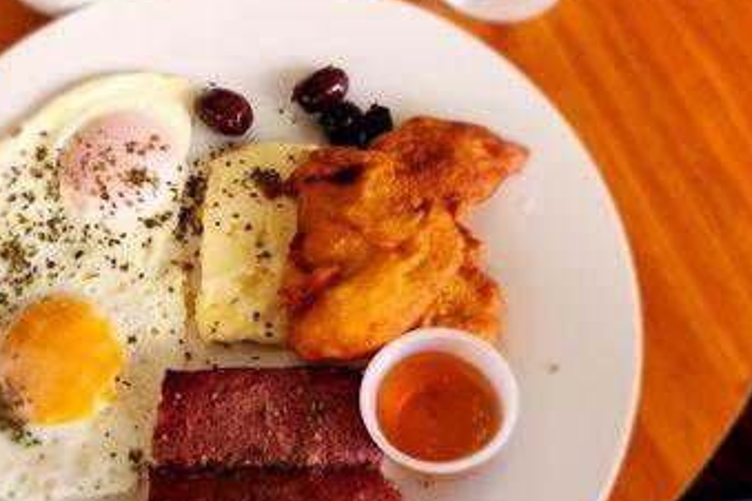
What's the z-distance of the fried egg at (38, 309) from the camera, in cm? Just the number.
47.9

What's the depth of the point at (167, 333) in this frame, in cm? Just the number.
48.3

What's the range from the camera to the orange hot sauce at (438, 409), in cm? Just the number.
45.6

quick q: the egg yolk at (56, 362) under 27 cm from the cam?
no

